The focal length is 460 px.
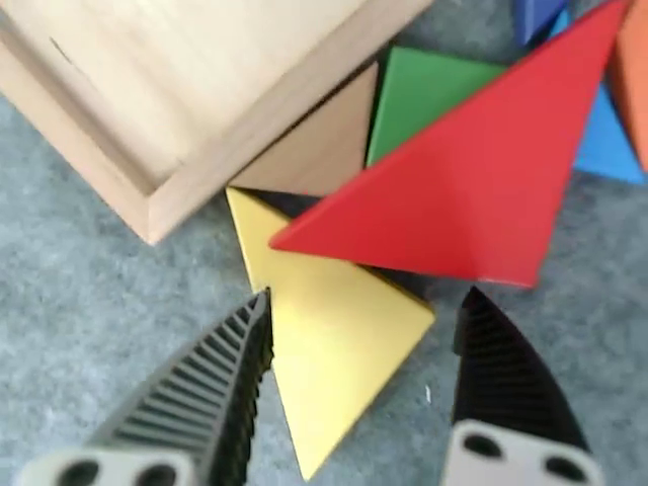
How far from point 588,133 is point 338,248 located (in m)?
0.064

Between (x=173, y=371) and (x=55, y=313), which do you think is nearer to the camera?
(x=173, y=371)

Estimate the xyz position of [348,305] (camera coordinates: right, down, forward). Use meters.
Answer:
(0.009, 0.018, 0.122)

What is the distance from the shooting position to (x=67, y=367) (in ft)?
0.450

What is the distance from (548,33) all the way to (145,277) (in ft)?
0.380

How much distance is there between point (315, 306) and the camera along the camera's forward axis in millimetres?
123

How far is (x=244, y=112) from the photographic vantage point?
0.344 ft

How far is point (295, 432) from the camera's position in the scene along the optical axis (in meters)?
0.134

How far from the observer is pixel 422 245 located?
109 millimetres

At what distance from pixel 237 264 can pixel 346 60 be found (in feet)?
0.188

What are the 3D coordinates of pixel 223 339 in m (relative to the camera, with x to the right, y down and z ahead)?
(-0.020, 0.022, 0.101)

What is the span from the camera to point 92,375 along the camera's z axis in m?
0.137

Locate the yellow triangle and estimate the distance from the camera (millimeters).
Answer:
[334,344], 126 millimeters

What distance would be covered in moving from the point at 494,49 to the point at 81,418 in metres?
0.155

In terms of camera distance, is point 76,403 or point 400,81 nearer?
point 400,81

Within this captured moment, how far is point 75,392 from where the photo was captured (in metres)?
0.140

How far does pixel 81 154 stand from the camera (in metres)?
0.110
